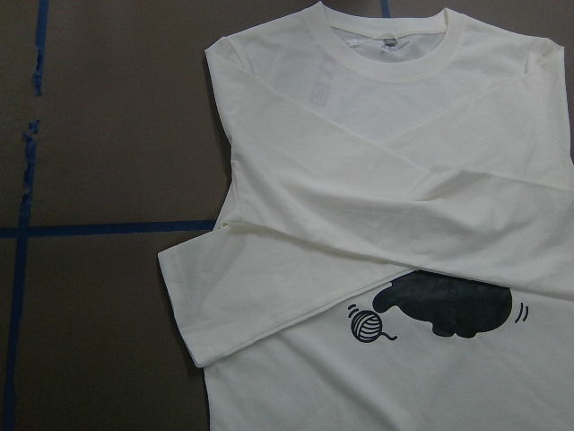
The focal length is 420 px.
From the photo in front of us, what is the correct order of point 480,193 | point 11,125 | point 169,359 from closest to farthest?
1. point 169,359
2. point 11,125
3. point 480,193

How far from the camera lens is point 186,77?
455mm

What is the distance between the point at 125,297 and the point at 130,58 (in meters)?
0.255

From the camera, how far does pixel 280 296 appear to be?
0.405 m

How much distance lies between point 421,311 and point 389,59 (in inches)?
11.60

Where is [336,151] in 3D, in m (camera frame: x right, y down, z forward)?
(0.054, -0.073, 0.455)

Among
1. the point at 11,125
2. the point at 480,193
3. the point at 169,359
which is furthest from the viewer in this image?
the point at 480,193

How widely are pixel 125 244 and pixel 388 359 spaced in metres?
0.277

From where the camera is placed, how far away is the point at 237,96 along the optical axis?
0.456 meters

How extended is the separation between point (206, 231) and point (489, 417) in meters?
0.328

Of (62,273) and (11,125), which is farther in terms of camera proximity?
(11,125)

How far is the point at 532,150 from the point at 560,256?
0.127m

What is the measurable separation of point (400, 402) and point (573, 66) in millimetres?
477

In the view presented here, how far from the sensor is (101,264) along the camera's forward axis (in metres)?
0.391

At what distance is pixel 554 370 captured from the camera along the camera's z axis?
42.4 cm

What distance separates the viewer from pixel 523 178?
18.87 inches

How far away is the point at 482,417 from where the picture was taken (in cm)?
40.1

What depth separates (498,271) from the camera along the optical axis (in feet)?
1.448

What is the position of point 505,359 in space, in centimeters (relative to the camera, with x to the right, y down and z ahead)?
(22.0, 14.3, 42.0)

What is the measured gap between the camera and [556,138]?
0.503 meters

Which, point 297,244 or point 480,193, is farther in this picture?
point 480,193

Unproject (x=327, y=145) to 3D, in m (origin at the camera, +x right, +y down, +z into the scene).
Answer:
(0.044, -0.079, 0.456)

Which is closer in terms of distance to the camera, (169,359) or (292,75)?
(169,359)
